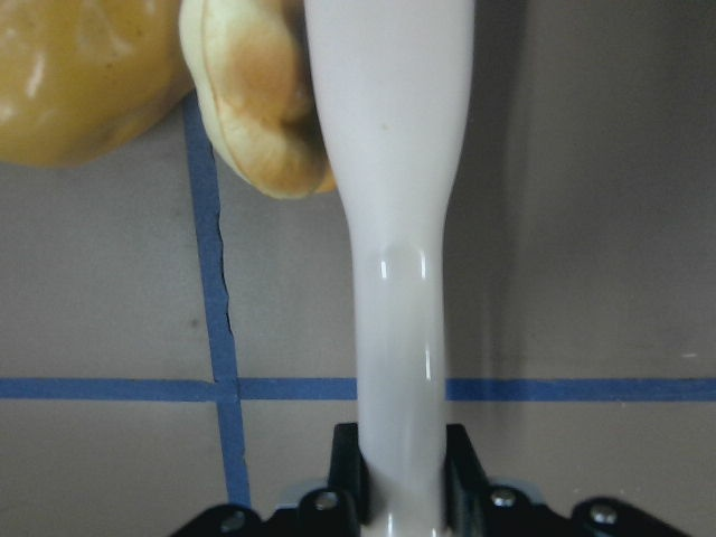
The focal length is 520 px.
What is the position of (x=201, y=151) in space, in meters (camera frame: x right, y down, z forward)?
(-0.054, -0.041, 0.179)

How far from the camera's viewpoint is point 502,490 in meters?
0.114

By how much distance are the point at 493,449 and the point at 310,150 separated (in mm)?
141

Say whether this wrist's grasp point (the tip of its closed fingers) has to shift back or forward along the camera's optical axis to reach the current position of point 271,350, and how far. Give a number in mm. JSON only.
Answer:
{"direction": "forward", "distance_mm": 40}

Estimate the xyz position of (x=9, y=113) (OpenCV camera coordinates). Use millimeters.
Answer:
(-84, -37, 123)

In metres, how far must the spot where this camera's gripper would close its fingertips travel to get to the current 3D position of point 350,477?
0.037

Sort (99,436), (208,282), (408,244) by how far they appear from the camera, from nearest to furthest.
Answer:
(408,244) → (208,282) → (99,436)

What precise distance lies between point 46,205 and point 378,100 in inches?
5.45

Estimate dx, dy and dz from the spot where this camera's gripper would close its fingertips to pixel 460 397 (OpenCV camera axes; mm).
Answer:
(27, -8, 41)

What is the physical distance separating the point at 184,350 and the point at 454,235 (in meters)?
0.113

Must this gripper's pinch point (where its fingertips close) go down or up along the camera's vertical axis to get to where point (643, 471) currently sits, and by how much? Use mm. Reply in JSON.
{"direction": "down", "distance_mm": 23}

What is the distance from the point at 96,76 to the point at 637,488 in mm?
237

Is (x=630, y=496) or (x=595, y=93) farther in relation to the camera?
(x=630, y=496)

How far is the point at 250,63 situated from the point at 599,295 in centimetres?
14.1

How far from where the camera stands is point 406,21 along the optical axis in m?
0.115

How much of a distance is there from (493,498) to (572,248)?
10.1cm

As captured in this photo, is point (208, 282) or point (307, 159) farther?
point (208, 282)

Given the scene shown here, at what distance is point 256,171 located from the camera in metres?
0.138

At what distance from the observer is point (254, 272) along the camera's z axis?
0.627 ft

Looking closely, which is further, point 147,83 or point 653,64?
point 653,64

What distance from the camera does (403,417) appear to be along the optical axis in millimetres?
125

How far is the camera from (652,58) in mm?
162

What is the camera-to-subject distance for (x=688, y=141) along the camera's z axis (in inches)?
6.65

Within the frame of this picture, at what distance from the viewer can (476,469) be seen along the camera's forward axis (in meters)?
0.129

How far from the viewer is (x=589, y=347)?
192 mm

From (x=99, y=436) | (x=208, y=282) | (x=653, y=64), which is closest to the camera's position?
(x=653, y=64)

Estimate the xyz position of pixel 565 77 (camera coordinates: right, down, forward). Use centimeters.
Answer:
(6.6, -6.1, 16.5)
